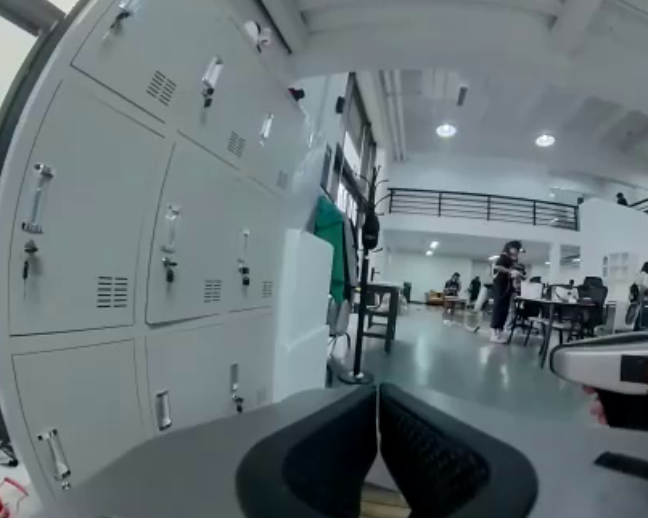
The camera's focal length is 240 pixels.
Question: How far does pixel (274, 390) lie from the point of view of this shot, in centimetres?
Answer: 106.7 centimetres.

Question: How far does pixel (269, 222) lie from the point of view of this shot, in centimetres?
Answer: 97.8 centimetres.

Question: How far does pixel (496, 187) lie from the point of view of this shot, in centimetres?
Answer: 537.1 centimetres.

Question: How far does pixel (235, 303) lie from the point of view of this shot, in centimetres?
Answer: 82.7 centimetres.

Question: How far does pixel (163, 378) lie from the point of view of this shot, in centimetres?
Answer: 55.5 centimetres.

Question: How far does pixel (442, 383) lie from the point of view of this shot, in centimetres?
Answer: 177.9 centimetres.

